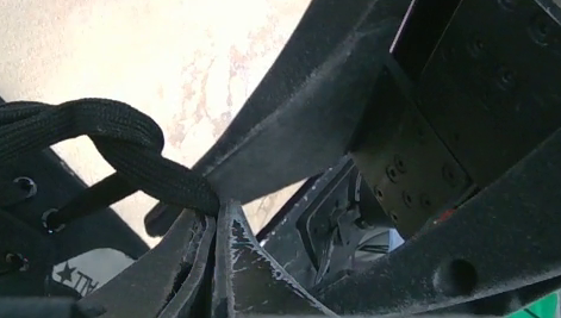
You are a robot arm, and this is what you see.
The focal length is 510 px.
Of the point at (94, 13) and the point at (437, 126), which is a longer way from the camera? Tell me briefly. The point at (94, 13) is farther.
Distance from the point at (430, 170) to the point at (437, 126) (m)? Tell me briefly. Estimated: 0.016 metres.
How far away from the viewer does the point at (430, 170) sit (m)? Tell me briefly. Roughly 0.150 metres from the viewpoint.
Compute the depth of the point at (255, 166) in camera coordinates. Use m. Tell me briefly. About 0.160 metres from the camera.
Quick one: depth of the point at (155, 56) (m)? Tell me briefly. About 0.304 metres from the camera.
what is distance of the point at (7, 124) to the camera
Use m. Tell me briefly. I'd estimate 0.132 metres.
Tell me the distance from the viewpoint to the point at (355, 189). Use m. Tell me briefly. I'd say 0.478 metres.
